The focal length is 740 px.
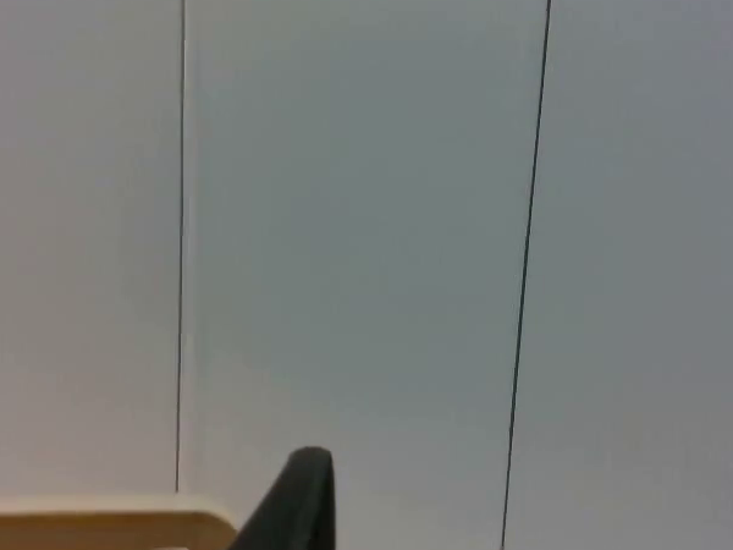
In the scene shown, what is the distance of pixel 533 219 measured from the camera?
0.553 metres

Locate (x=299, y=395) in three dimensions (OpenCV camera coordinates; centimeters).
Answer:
(-5.2, 9.4, 57.9)

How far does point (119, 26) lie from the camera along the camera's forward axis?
539 mm

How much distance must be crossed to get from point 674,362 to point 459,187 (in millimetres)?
215

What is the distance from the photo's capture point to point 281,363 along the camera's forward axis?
57.5cm

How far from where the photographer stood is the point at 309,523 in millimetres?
88

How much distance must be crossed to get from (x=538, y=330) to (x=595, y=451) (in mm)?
111

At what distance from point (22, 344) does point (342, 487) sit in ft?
0.891

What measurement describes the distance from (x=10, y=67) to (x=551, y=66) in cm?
38.5

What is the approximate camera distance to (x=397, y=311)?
56.6 cm

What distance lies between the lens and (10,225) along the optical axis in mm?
560

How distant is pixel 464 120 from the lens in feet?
1.777

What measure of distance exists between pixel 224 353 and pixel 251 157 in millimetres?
152

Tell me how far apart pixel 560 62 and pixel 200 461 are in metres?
0.405

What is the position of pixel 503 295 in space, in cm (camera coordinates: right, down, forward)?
(10.4, 1.5, 56.5)

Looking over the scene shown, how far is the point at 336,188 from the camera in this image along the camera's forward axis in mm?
549

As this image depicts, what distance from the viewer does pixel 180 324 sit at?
57.2 cm

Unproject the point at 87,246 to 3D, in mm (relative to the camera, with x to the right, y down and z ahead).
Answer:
(-210, -21, 564)
